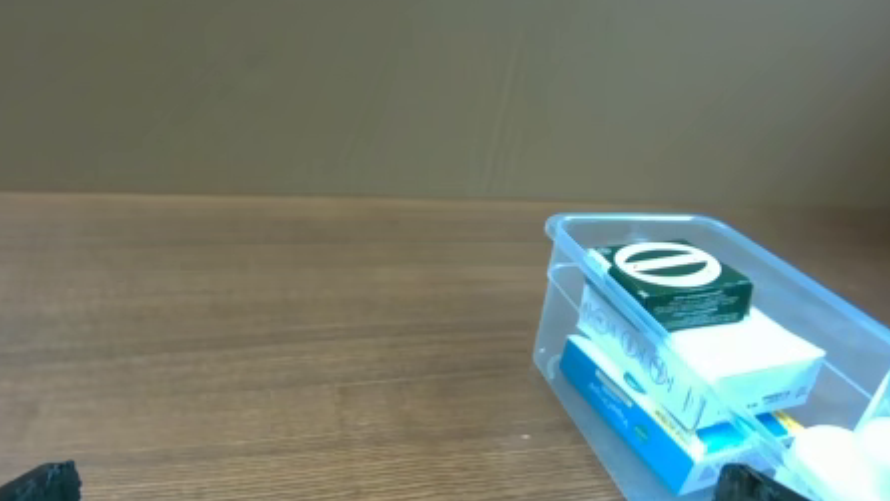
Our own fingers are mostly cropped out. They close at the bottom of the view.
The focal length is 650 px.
Estimate the straight-line distance from the gripper tips to the small white bottle. In centimetres, please. Round it.
21 cm
gripper to the green Zam-Buk box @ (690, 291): go left or go right?
Right
Teleop check — nudging the hand 10 cm forward, would it still be short of the green Zam-Buk box? (yes/no)
Yes
